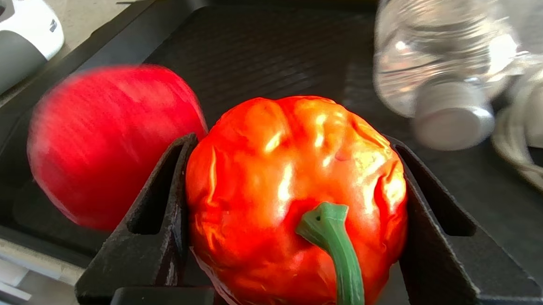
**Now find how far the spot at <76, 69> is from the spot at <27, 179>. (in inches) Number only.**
4

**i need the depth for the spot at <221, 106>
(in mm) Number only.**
239

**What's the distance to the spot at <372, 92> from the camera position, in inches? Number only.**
9

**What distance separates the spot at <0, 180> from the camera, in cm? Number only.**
18

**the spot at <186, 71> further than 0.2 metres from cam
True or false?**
True

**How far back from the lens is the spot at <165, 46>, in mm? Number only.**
305

